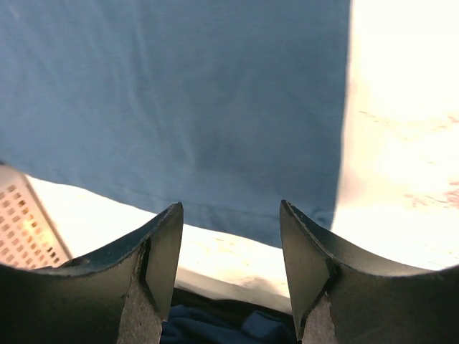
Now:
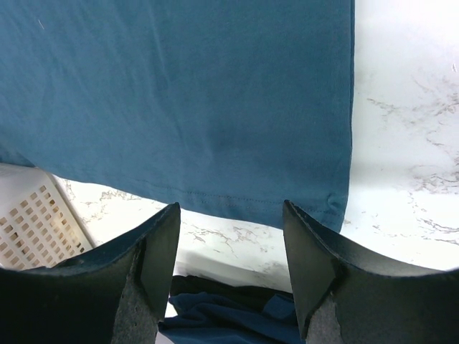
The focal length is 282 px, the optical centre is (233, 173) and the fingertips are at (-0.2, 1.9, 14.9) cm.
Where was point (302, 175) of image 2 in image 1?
[288, 188]
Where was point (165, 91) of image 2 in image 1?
[147, 91]
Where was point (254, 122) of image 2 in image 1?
[240, 129]
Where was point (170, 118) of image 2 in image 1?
[151, 121]
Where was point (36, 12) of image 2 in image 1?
out of view
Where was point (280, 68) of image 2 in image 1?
[270, 74]
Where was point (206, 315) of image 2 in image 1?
[181, 331]
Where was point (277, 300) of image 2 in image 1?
[256, 317]
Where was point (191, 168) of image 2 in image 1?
[172, 175]
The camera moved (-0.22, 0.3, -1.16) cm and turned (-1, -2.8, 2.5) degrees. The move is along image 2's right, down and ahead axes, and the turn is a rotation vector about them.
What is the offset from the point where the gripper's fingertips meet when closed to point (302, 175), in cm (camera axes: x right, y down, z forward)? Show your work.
Same point in image 1: (288, 188)
Lens distortion: small
Without the rotation = (288, 188) rotated by (1, 2.8, -2.5) degrees = (303, 180)
Parallax in y = 180 - 175 = 5 px, too small to triangulate
Estimated depth ≈ 18.7 cm
Right of the camera = (x - centre x) * depth / focal length = (302 - 233) * 18.7 / 282 = 4.6 cm
Down from the camera = (y - centre y) * depth / focal length = (175 - 173) * 18.7 / 282 = 0.1 cm
From the fingertips = (right, down, depth) - fingertips = (4.6, 0.1, 18.7) - (-0.2, 1.9, 14.9) = (4.8, -1.8, 3.8) cm
If I closed now, would that point be between the fingertips? no
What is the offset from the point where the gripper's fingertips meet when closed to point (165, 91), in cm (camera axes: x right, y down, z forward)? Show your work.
Same point in image 1: (147, 91)
Lens distortion: small
Without the rotation = (147, 91) rotated by (1, 2.8, -2.5) degrees = (158, 90)
Parallax in x = 158 - 165 = -7 px, too small to triangulate
Estimated depth ≈ 19.9 cm
Right of the camera = (x - centre x) * depth / focal length = (165 - 233) * 19.9 / 282 = -4.8 cm
Down from the camera = (y - centre y) * depth / focal length = (91 - 173) * 19.9 / 282 = -5.8 cm
From the fingertips = (right, down, depth) - fingertips = (-4.8, -5.8, 19.9) - (-0.2, 1.9, 14.9) = (-4.6, -7.7, 5.0) cm
If I closed now, would that point be between the fingertips? no
